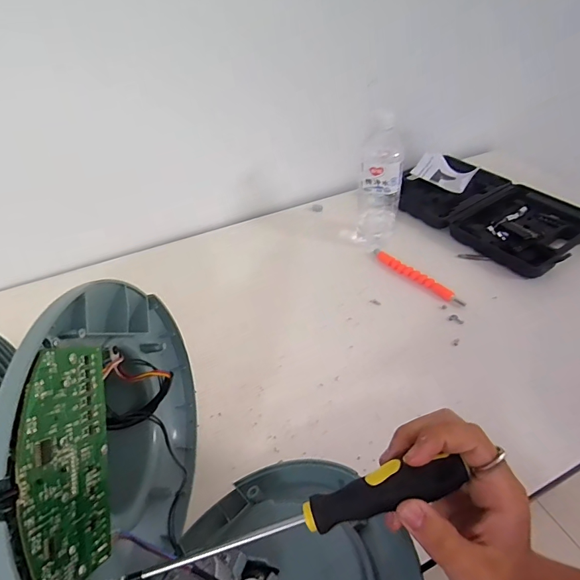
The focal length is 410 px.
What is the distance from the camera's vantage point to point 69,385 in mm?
262

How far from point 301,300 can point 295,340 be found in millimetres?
67

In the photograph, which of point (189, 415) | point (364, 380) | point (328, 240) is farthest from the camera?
point (328, 240)

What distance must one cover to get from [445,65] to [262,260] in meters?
0.75

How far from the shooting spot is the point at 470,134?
95.2 centimetres

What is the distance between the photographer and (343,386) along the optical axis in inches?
19.24

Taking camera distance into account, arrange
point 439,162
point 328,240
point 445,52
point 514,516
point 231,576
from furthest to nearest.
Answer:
1. point 445,52
2. point 439,162
3. point 328,240
4. point 231,576
5. point 514,516

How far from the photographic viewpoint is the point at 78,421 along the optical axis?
265mm

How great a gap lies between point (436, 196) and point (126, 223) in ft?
2.07

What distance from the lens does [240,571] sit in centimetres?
30.3

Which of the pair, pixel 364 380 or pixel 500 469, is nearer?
pixel 500 469

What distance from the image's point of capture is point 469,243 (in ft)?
2.15

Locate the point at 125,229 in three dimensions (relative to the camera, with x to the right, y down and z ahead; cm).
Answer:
(-34.1, -12.6, 86.5)

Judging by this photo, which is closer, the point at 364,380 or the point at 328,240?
the point at 364,380

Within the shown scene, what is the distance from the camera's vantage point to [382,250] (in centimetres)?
65.3

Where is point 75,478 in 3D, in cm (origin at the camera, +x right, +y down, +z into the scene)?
(-13.3, 11.7, 25.5)

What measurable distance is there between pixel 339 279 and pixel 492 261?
243 mm

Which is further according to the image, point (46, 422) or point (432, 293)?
point (432, 293)

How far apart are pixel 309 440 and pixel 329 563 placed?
6.23 inches

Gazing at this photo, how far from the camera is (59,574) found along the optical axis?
233 mm

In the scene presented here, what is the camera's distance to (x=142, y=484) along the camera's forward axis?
0.39m

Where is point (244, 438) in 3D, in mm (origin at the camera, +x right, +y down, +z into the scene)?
(-49, 163, 444)

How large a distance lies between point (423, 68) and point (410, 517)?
109.2cm
